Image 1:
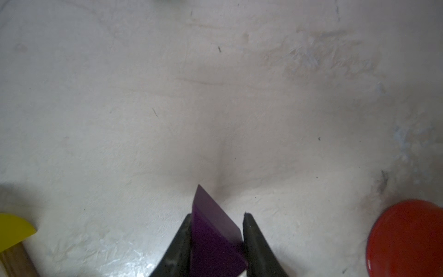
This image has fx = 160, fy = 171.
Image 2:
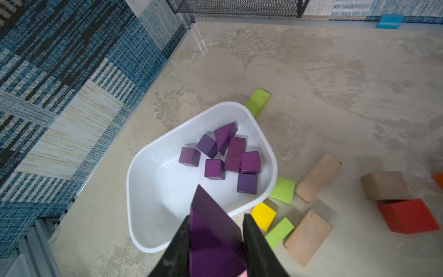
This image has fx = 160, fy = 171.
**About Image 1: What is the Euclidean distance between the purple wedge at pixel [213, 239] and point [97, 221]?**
A straight line from the purple wedge at pixel [213, 239] to point [97, 221] would be 4.2 inches long.

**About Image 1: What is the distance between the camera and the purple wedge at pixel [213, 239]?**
The camera depth at the purple wedge at pixel [213, 239] is 3.0 inches.

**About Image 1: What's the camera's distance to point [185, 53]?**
Point [185, 53] sits 5.0 inches from the camera.

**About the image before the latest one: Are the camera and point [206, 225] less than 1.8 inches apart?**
no

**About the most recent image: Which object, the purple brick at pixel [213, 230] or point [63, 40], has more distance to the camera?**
Of the purple brick at pixel [213, 230] and point [63, 40], the camera is farther from point [63, 40].

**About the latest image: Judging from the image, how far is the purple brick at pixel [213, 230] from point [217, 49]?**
The Euclidean distance from the purple brick at pixel [213, 230] to point [217, 49] measures 17.4 inches.

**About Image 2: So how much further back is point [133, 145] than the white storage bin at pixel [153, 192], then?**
Point [133, 145] sits deeper in the scene than the white storage bin at pixel [153, 192], by 3.1 inches.

